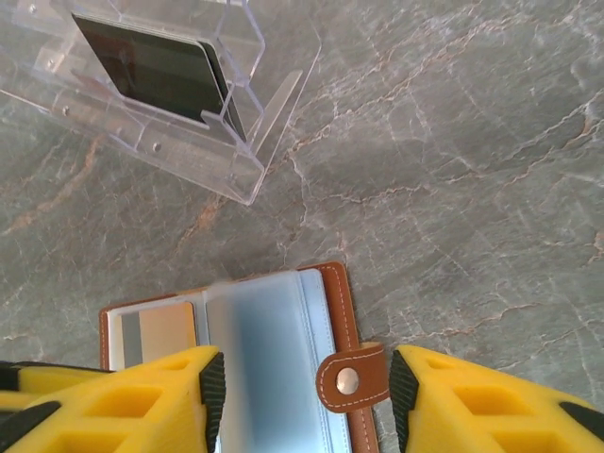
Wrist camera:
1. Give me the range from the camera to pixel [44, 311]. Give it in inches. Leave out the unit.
10.0
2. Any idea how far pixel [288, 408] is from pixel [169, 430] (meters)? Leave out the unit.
0.127
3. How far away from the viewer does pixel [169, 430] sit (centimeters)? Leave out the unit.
6.1
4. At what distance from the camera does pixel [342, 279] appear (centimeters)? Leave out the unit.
18.1
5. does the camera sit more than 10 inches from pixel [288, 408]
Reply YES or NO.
NO
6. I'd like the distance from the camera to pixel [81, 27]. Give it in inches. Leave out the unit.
7.2
